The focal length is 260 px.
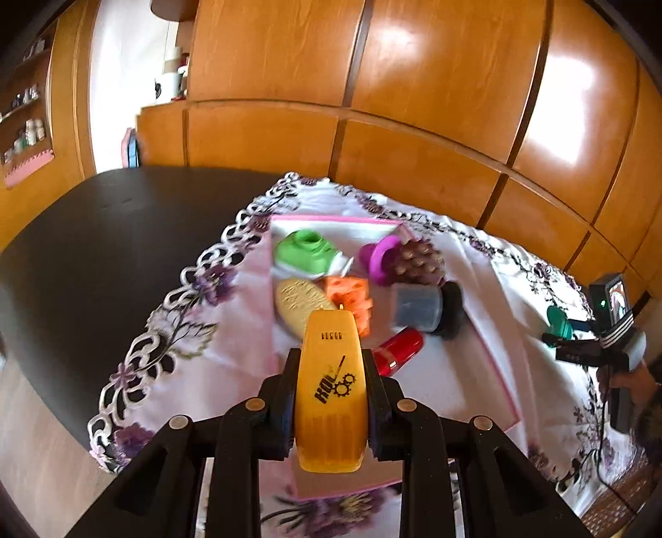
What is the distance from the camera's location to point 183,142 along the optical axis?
0.482 m

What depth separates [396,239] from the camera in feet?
0.867

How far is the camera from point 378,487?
0.111m

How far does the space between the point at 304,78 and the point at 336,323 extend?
0.506 m

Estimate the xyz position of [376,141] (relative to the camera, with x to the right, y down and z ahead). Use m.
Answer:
(0.096, -0.299, 0.447)

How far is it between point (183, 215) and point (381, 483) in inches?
16.04

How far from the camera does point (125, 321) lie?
0.190 meters

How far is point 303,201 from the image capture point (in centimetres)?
39.9

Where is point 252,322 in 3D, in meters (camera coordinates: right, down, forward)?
(-0.068, 0.030, 0.218)

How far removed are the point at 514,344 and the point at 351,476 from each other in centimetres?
25.4

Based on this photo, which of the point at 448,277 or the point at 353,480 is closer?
the point at 353,480

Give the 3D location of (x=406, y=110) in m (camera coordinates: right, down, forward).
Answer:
(0.151, -0.349, 0.390)

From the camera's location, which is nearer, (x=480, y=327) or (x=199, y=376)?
(x=199, y=376)

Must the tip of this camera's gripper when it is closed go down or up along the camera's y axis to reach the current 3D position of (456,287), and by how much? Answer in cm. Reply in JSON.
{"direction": "up", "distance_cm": 3.7}

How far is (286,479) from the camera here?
0.426ft

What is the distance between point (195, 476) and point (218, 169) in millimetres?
581

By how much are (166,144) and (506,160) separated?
828mm

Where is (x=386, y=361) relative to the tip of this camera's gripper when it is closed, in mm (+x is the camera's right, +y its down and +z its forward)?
(43, 19, 51)

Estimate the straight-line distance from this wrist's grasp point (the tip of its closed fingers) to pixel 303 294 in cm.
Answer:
9.2

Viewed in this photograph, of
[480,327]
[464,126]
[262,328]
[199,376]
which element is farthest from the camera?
[464,126]

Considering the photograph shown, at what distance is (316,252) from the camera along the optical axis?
0.802 ft

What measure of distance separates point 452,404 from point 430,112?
0.496 meters

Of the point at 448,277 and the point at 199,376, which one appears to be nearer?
the point at 199,376

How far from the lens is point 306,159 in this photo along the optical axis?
496 millimetres

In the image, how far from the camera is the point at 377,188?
0.519 meters

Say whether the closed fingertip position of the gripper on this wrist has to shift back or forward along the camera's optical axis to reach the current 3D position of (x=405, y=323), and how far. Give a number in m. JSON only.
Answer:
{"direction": "forward", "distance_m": 0.086}

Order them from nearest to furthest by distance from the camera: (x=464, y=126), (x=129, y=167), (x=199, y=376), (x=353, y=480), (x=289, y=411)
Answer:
(x=289, y=411)
(x=353, y=480)
(x=199, y=376)
(x=464, y=126)
(x=129, y=167)
